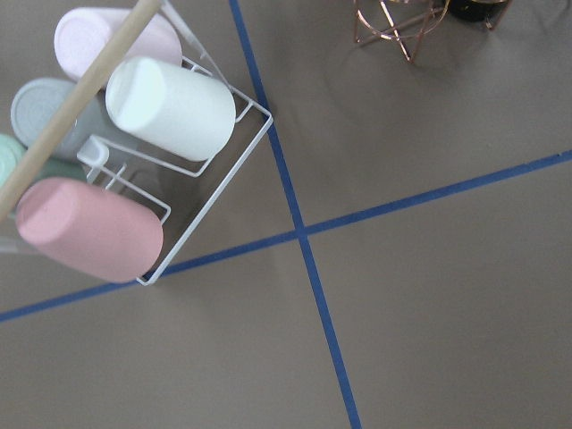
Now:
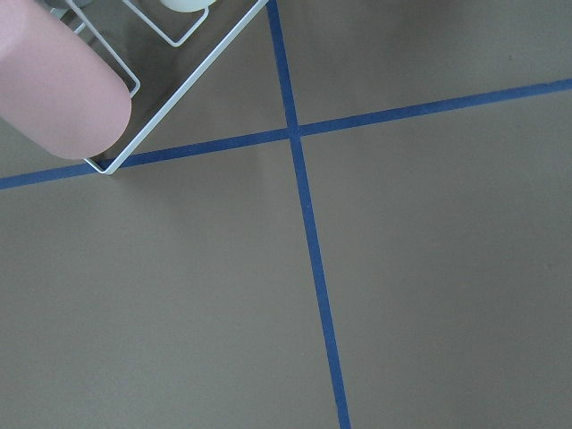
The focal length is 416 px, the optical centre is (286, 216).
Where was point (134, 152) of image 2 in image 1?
[170, 264]
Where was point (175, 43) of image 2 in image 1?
[196, 173]
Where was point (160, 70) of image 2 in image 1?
[186, 194]
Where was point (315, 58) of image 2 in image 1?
[313, 168]
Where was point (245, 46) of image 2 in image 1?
[253, 165]
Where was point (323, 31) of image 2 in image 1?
[318, 145]
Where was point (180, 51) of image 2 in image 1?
[201, 179]
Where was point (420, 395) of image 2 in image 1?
out of view
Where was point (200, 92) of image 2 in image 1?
[220, 208]
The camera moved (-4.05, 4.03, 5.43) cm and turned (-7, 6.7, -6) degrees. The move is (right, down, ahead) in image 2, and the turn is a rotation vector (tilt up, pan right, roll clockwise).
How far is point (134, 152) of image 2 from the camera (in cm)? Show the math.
In image 1: (170, 264)
Lens distortion: small
With the camera's turn undone = (170, 264) rotated by (7, -6.7, 6) degrees = (114, 198)
Parallax in y = 198 − 152 = 46 px
Pixels from centre = 198 − 216 = -18 px
Depth = (focal length × move down − pixels from centre × move ahead) ÷ parallax = (416 × 4.03 − (-18) × 5.43) ÷ 46 = (1676.48 − (-97.74)) ÷ 46 = 1774.22 ÷ 46 = 38.6 cm
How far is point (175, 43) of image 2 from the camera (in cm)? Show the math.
In image 1: (196, 173)
Lens distortion: small
With the camera's turn undone = (196, 173) rotated by (7, -6.7, 6) degrees = (149, 106)
Parallax in y = 106 − 43 = 63 px
Pixels from centre = 106 − 216 = -110 px
Depth = (focal length × move down − pixels from centre × move ahead) ÷ parallax = (416 × 4.03 − (-110) × 5.43) ÷ 63 = (1676.48 − (-597.3)) ÷ 63 = 2273.78 ÷ 63 = 36.1 cm
